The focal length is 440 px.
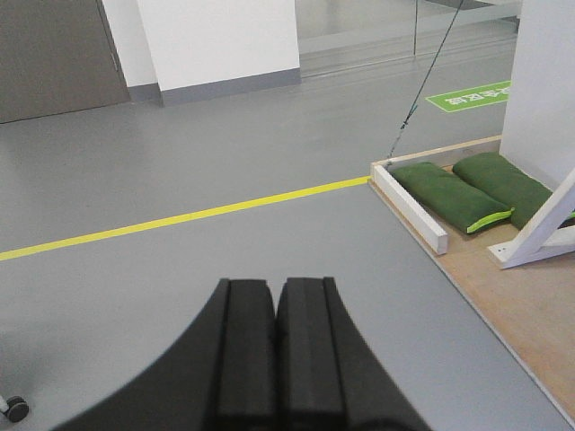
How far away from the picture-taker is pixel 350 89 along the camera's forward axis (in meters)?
2.868

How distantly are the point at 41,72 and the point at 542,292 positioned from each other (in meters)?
3.111

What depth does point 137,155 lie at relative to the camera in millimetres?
2391

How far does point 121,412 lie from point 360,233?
153.3cm

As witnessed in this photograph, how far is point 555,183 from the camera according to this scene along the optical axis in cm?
157.2

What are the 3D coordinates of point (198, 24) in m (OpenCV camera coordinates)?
(-0.499, -1.077, 2.802)

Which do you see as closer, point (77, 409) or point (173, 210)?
point (77, 409)

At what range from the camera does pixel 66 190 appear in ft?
7.011

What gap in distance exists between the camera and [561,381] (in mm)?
1007

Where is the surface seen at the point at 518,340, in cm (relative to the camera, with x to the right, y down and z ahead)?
(59.6, 35.9, 110.8)

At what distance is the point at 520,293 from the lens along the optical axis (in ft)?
4.050

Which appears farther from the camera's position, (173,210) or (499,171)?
(173,210)

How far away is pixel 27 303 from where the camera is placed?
1.480 meters

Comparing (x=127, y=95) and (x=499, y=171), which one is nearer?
(x=499, y=171)

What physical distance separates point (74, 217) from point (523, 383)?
1.722 meters

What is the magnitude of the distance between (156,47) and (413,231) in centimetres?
207.6

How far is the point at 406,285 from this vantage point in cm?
133.4

